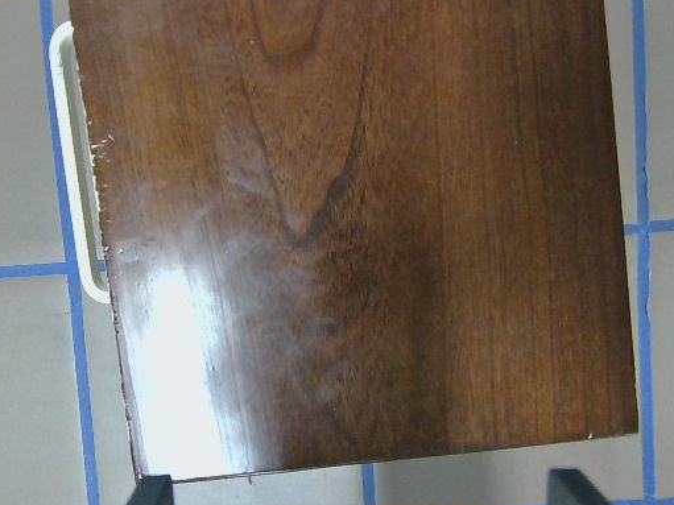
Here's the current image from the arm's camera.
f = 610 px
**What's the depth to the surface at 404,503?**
20.8 inches

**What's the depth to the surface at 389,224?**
12.0 inches

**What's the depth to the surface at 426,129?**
11.9 inches

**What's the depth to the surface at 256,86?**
11.8 inches

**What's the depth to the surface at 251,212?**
11.9 inches

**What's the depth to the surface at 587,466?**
20.9 inches

